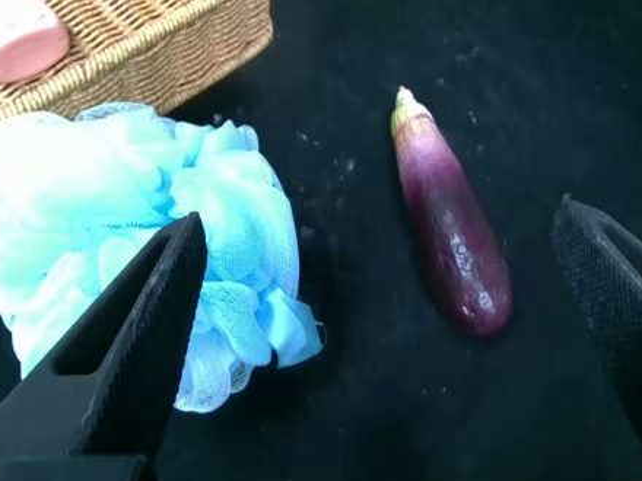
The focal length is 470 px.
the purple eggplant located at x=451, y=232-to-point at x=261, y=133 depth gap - 0.05 metres
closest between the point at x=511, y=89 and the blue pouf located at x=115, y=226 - The blue pouf located at x=115, y=226
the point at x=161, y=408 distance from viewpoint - 0.09 metres
